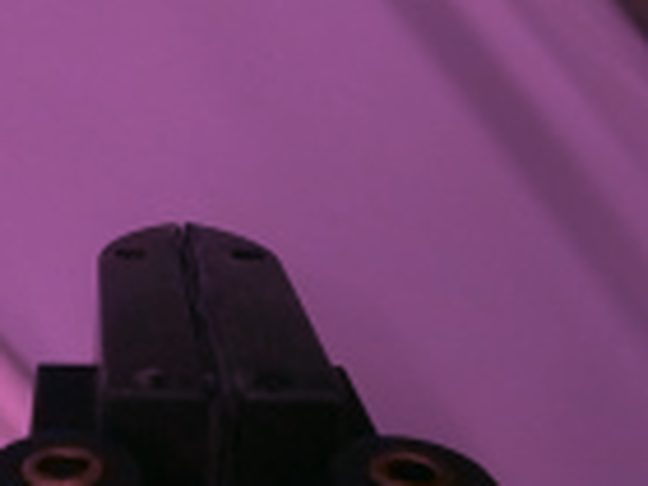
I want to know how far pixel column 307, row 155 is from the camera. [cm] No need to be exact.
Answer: 17 cm.
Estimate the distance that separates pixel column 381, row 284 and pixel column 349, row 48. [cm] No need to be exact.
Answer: 4 cm.
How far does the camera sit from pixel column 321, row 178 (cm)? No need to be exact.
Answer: 17 cm.
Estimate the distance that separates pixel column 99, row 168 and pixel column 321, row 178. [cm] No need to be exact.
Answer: 4 cm.
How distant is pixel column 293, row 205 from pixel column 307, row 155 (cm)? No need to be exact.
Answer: 1 cm.
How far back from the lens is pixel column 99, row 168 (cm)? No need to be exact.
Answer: 16 cm.
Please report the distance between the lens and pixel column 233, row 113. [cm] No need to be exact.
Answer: 17 cm.
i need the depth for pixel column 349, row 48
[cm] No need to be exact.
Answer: 18 cm.
